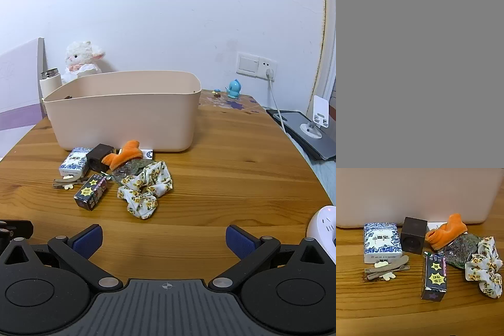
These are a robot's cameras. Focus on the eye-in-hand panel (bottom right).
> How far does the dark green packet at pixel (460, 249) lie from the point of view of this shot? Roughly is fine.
about 293 mm
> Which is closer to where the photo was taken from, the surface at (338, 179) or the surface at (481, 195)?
the surface at (338, 179)
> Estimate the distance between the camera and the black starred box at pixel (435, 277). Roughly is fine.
about 247 mm
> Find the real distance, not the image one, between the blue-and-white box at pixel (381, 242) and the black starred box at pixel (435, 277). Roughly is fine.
about 84 mm
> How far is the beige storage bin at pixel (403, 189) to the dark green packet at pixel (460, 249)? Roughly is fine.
about 109 mm
